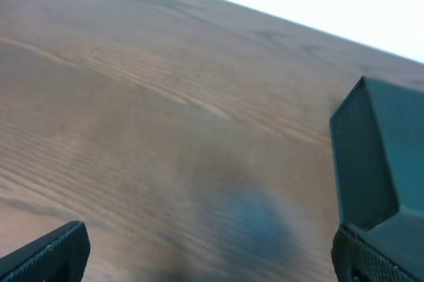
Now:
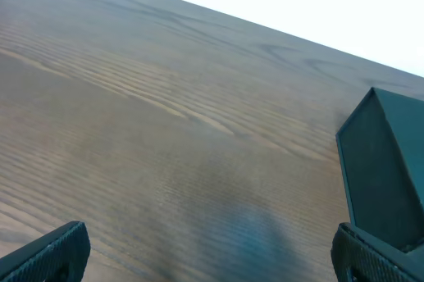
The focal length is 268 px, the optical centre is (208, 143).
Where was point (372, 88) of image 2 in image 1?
[363, 78]
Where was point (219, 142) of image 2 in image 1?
[219, 127]
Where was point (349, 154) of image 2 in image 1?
[340, 138]
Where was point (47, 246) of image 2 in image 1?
on the gripper
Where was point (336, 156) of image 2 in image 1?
[328, 139]
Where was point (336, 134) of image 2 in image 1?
[330, 119]
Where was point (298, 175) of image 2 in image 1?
[292, 157]
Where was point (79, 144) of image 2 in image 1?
[93, 130]
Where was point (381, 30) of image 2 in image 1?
[380, 16]
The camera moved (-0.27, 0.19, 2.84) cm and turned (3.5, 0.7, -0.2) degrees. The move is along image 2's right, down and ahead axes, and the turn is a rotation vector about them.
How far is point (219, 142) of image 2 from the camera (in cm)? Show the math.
Same point in image 1: (219, 127)
Lens distortion: small
Corrected for the turn = (219, 127) rotated by (-3.5, -0.7, 0.2) degrees = (216, 143)
Disparity in x = 216 - 219 = -3 px, too small to triangulate
Estimated depth ≈ 30.9 cm
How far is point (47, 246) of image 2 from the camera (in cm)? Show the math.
Same point in image 1: it moves with the camera, so can't triangulate
Estimated depth ≈ 7.3 cm
